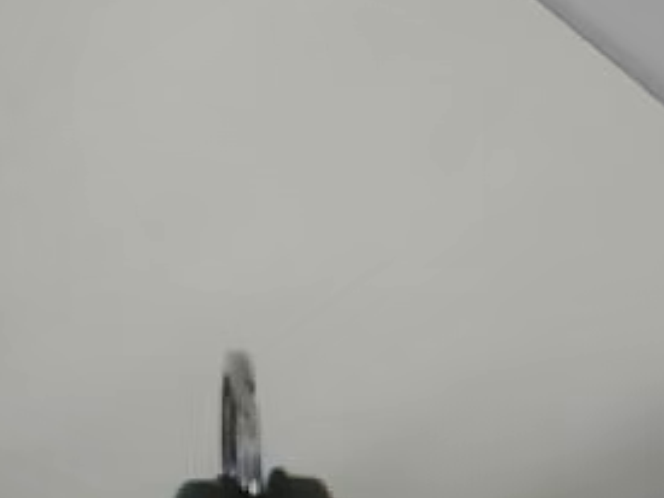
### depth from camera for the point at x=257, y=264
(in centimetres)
about 37.3 centimetres

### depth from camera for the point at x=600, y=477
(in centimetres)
about 33.1 centimetres

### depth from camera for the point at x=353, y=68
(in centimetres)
about 41.3 centimetres

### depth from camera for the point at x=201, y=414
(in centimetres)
about 34.7 centimetres

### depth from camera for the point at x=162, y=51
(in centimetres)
about 41.8 centimetres

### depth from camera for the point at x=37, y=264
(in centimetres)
about 37.4 centimetres

